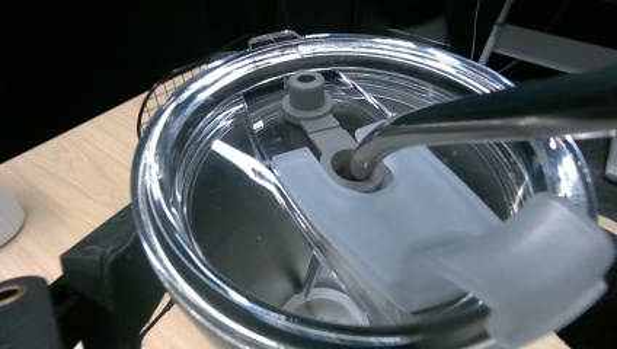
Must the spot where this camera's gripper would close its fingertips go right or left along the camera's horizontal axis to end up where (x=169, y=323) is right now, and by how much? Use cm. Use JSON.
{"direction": "left", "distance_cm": 14.9}

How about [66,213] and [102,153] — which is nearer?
[66,213]

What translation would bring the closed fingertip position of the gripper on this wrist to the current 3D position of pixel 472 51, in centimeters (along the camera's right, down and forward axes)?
(94.4, -71.8, 171.1)

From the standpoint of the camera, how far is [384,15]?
2053mm

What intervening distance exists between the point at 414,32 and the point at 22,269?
91.76 inches

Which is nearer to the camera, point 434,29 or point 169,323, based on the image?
point 169,323

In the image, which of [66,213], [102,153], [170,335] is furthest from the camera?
[102,153]

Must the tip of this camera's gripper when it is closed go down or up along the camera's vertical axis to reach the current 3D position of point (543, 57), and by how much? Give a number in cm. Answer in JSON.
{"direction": "up", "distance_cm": 59.7}

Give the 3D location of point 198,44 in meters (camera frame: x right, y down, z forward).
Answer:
(-0.504, -0.599, 1.452)

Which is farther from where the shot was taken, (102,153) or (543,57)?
(543,57)

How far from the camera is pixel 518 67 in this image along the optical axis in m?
1.819

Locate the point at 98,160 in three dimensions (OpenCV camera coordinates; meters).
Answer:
(-0.321, -0.021, 0.481)

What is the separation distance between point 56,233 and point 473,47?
81.12 inches

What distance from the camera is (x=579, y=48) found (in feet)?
4.903

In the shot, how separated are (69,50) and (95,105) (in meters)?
0.193

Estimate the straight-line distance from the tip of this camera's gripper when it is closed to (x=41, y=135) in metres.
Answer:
1.196

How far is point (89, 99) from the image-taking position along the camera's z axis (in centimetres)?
107.3

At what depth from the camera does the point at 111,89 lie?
1.135 metres

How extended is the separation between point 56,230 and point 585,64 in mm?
2080

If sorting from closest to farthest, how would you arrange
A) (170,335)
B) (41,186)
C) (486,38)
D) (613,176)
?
1. (170,335)
2. (41,186)
3. (613,176)
4. (486,38)

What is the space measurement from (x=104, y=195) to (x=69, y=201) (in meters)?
0.044

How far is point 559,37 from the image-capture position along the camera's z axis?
1532 mm

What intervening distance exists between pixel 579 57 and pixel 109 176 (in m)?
1.991

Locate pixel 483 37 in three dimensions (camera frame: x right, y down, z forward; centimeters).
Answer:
(96.5, -75.3, 172.3)

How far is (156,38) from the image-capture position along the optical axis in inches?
48.80

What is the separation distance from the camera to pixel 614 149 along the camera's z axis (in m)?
1.489

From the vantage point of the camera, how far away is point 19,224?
39.2cm
